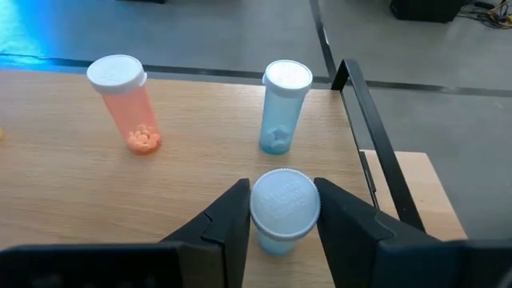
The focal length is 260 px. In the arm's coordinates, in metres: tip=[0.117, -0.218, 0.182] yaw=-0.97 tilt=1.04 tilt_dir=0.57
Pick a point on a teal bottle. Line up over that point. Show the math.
Teal bottle: pixel (282, 215)
Going straight down, the gripper lands at: (286, 188)
Error right in the picture ≈ -0.003 m
Error up in the picture ≈ -0.015 m
Picture right, in the arm's axes = (cos(yaw), sin(yaw)) = (cos(-0.97), sin(-0.97)) = (0.565, -0.825)
Picture up, in the arm's axes = (-sin(yaw), cos(yaw)) = (0.825, 0.565)
Move = error right * picture right + error up * picture up = -0.003 * (0.565, -0.825) + (-0.015) * (0.825, 0.565) = (-0.014, -0.006) m
Goal = tip + move = (0.117, -0.218) + (-0.014, -0.006) = (0.103, -0.224) m
Length of the move = sqrt((-0.014)^2 + (-0.006)^2) = 0.015 m
Lined up already (within 0.02 m)? 0.015 < 0.02, so yes
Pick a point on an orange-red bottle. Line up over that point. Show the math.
Orange-red bottle: pixel (129, 105)
Going straight down, the gripper lands at: (286, 188)
Error right in the picture ≈ -0.083 m
Error up in the picture ≈ 0.051 m
Picture right, in the arm's axes = (cos(yaw), sin(yaw)) = (cos(-0.97), sin(-0.97)) = (0.565, -0.825)
Picture up, in the arm's axes = (-sin(yaw), cos(yaw)) = (0.825, 0.565)
Move = error right * picture right + error up * picture up = -0.083 * (0.565, -0.825) + 0.051 * (0.825, 0.565) = (-0.005, 0.097) m
Goal = tip + move = (0.117, -0.218) + (-0.005, 0.097) = (0.112, -0.121) m
Length of the move = sqrt((-0.005)^2 + 0.097^2) = 0.097 m
Lined up already (within 0.02 m)? 0.097 >= 0.02, so no
